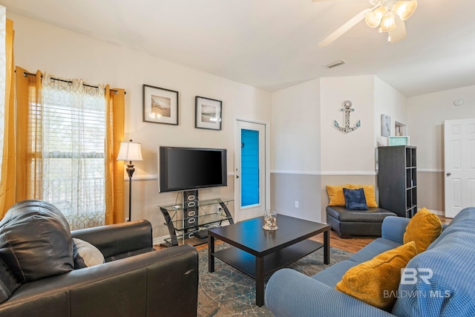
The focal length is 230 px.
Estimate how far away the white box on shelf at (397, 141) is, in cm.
386.3
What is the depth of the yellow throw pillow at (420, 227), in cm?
152.4
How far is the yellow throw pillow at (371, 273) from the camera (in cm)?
94.0
